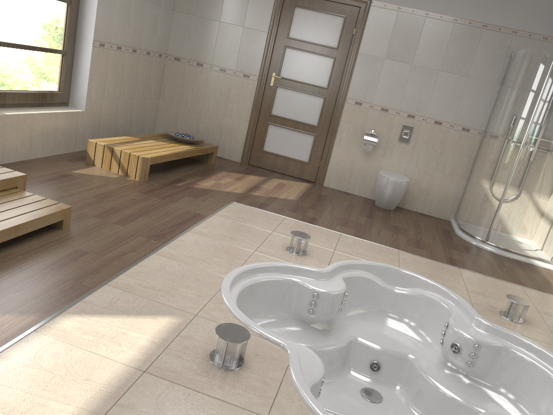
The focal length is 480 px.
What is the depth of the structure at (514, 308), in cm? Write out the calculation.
Endpoints: (519, 296), (510, 320)
Physical span ~ 16.9 cm
Span in pixels = sqrt((519 - 510)**2 + (320 - 296)**2) = 26 px
Distance = focal length * physical span / span in pixels = 480 * 16.9 / 26 = 312.0 cm
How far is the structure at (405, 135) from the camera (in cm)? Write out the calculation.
Endpoints: (408, 125), (403, 142)
Physical span ~ 20.8 cm
Span in pixels = sqrt((408 - 403)**2 + (142 - 125)**2) = 18 px
Distance = focal length * physical span / span in pixels = 480 * 20.8 / 18 = 554.7 cm
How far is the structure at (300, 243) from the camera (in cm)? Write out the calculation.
Endpoints: (301, 231), (295, 254)
Physical span ~ 17.2 cm
Span in pixels = sqrt((301 - 295)**2 + (254 - 231)**2) = 24 px
Distance = focal length * physical span / span in pixels = 480 * 17.2 / 24 = 344.0 cm
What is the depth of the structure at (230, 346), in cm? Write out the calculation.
Endpoints: (234, 323), (224, 369)
Physical span ~ 19.7 cm
Span in pixels = sqrt((234 - 224)**2 + (369 - 323)**2) = 47 px
Distance = focal length * physical span / span in pixels = 480 * 19.7 / 47 = 201.2 cm
